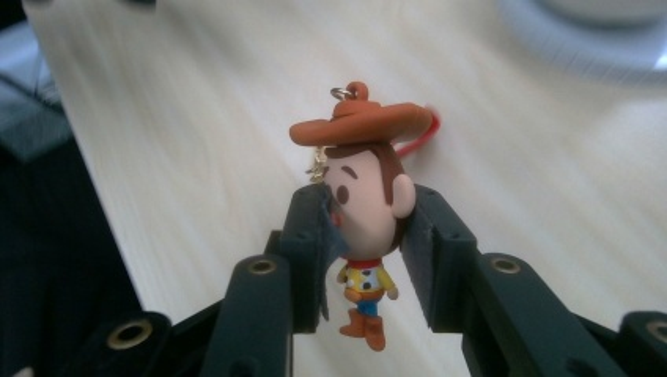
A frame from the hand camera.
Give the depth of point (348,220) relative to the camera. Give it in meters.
0.087
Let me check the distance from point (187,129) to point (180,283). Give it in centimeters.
9.9
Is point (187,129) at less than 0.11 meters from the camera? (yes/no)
No
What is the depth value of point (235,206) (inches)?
7.8
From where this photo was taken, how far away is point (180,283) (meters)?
0.184
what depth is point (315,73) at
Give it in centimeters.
23.3
